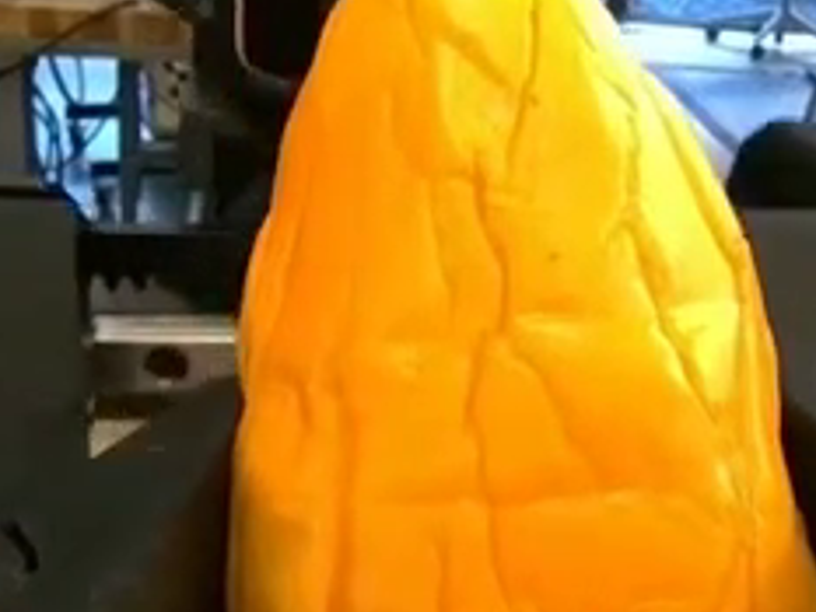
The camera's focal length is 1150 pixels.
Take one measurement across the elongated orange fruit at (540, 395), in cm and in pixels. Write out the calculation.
Real span ≈ 3.9 cm
Edges: (246, 395), (775, 395)
Span in pixels = 775 − 246 = 529 px
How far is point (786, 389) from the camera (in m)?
0.100
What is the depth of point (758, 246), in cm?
14.4
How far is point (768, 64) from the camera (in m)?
4.772
